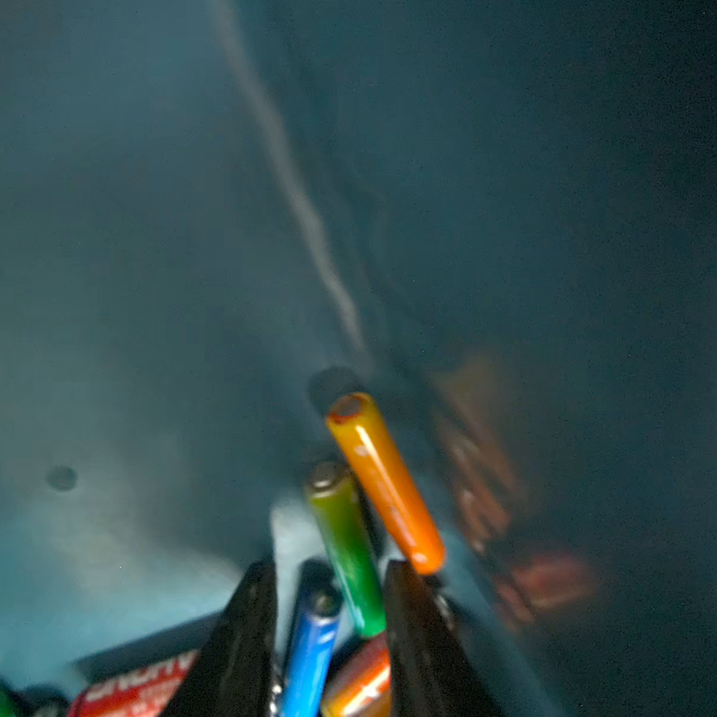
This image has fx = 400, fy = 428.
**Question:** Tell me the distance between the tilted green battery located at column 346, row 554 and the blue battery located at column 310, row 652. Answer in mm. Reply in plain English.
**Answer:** Close to 29 millimeters.

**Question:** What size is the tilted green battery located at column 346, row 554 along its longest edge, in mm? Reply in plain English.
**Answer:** Around 41 millimeters long.

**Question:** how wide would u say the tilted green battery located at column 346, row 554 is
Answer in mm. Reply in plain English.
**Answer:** 10 millimeters wide.

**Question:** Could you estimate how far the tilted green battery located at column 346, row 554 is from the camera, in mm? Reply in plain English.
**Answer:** 87 millimeters.

